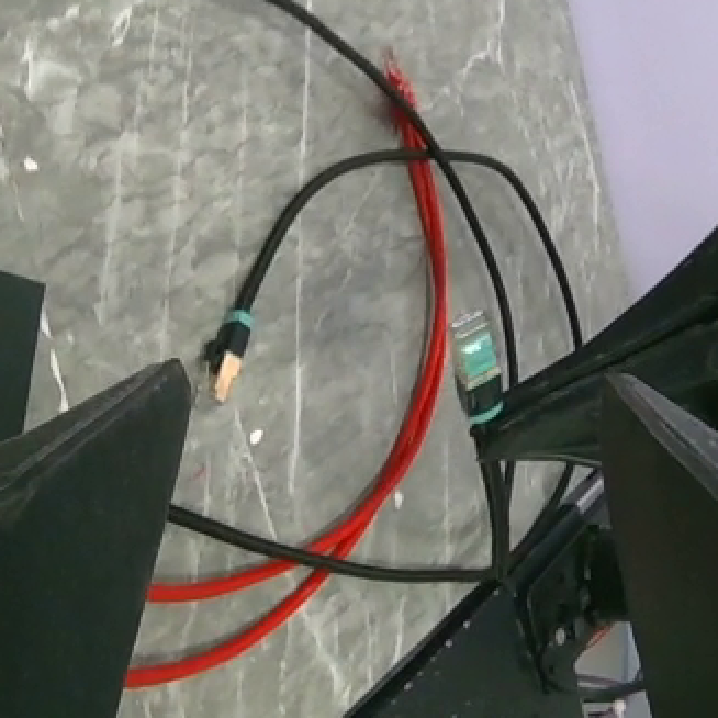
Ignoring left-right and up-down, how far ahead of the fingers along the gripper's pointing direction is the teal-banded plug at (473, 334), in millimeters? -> 62 millimeters.
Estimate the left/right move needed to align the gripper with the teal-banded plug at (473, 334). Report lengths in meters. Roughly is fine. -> 0.02 meters to the right.
